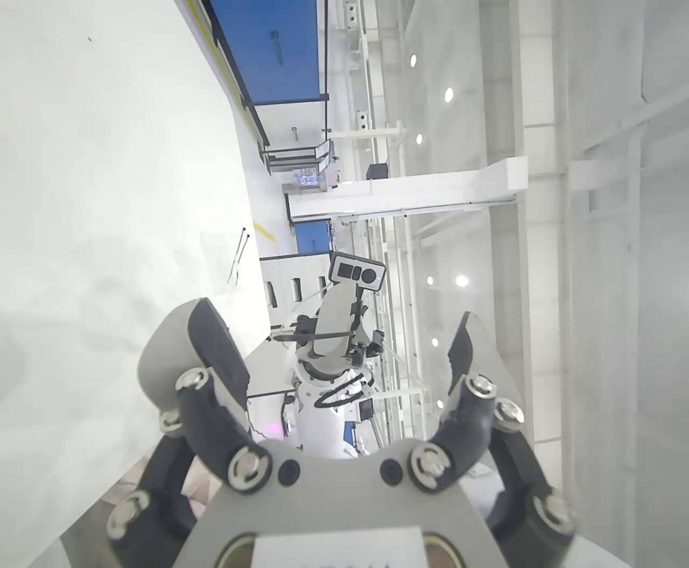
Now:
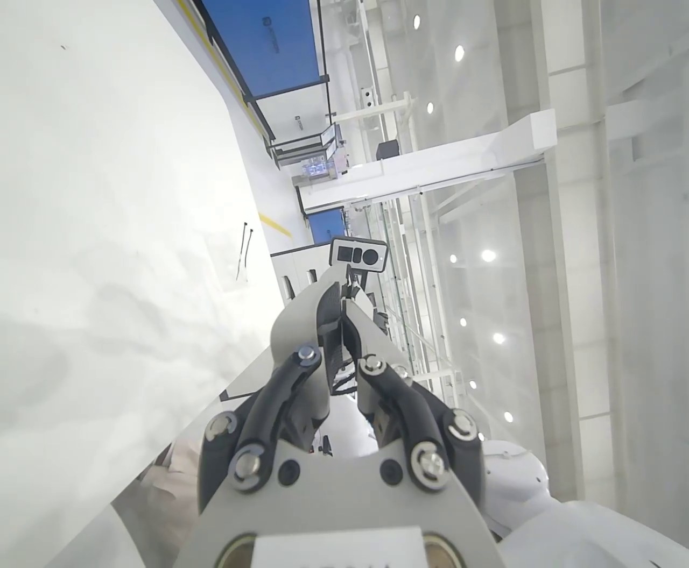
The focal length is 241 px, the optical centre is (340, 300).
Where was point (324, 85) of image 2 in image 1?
[323, 102]
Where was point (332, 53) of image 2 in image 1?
[333, 74]
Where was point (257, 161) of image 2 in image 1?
[252, 165]
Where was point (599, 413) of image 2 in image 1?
[552, 438]
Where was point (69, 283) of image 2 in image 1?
[70, 273]
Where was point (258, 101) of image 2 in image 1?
[257, 107]
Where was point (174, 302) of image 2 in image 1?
[166, 301]
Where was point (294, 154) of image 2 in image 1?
[287, 162]
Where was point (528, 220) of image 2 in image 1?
[499, 252]
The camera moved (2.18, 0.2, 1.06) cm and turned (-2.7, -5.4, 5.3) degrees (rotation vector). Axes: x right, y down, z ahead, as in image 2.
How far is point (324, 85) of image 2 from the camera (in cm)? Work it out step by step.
Same point in image 1: (323, 102)
Lens distortion: small
With the camera's turn undone = (323, 102) rotated by (2.7, 5.4, -5.3) degrees = (326, 85)
Disparity in x = 326 − 324 = 2 px, too small to triangulate
Depth ≈ 266.6 cm
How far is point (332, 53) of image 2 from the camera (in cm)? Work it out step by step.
Same point in image 1: (333, 74)
Lens distortion: small
With the camera's turn undone = (333, 74) rotated by (2.7, 5.4, -5.3) degrees = (334, 53)
Disparity in x = 334 − 332 = 2 px, too small to triangulate
Depth ≈ 475.8 cm
